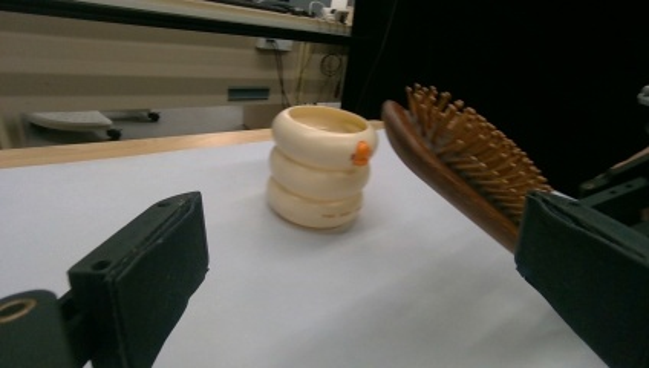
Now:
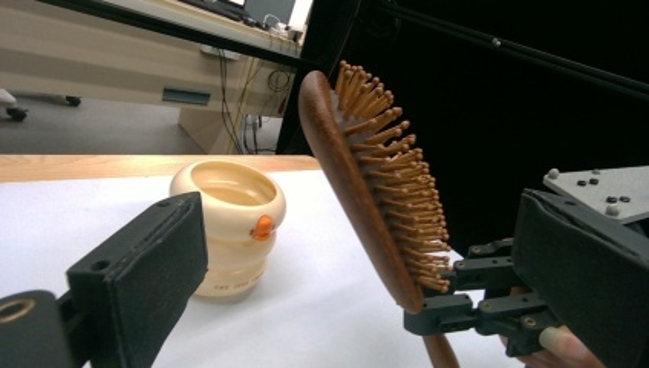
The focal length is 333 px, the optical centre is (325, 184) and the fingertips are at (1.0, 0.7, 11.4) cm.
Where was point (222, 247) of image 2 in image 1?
[324, 175]
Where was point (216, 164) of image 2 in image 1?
[308, 110]
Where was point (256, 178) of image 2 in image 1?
[344, 118]
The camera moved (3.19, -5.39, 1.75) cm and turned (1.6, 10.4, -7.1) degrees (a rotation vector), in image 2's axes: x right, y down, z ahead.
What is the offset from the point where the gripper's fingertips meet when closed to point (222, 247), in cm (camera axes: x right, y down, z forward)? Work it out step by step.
In image 1: (324, 175)
Lens distortion: small
With the camera's turn undone = (324, 175) rotated by (-1.6, -10.4, 7.1) degrees = (264, 180)
Shift in y = 180 - 247 = -67 px
Pixels from centre = 180 - 184 = -4 px
Depth = (focal length × move down - pixels from centre × move ahead) / shift = (333 × (-5.39) - (-4) × 1.75) / (-67) = (-1794.87 - (-7)) / (-67) = -1787.87 / (-67) = 26.7 cm
Right of the camera = (x - centre x) × depth / focal length = (222 - 325) × 26.7 / 333 = -8.3 cm
Down from the camera = (y - centre y) × depth / focal length = (247 - 184) × 26.7 / 333 = 5.1 cm
Offset = (right, down, depth) - fingertips = (-8.3, 5.1, 26.7) - (1.0, 0.7, 11.4) = (-9.3, 4.4, 15.3) cm
If I closed now, would that point be between the fingertips? no
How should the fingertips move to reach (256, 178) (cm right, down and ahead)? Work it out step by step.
In image 1: (344, 118)
Lens distortion: small
With the camera's turn undone = (344, 118) rotated by (-1.6, -10.4, 7.1) degrees = (291, 126)
Shift in y = 126 - 178 = -52 px
Pixels from centre = 126 - 184 = -58 px
Depth = (focal length × move down - pixels from centre × move ahead) / shift = (333 × (-5.39) - (-58) × 1.75) / (-52) = (-1794.87 - (-101.5)) / (-52) = -1693.37 / (-52) = 32.6 cm
Right of the camera = (x - centre x) × depth / focal length = (256 - 325) × 32.6 / 333 = -6.8 cm
Down from the camera = (y - centre y) × depth / focal length = (178 - 184) × 32.6 / 333 = -0.6 cm
Offset = (right, down, depth) - fingertips = (-6.8, -0.6, 32.6) - (1.0, 0.7, 11.4) = (-7.8, -1.3, 21.2) cm
If I closed now, would that point be between the fingertips? no
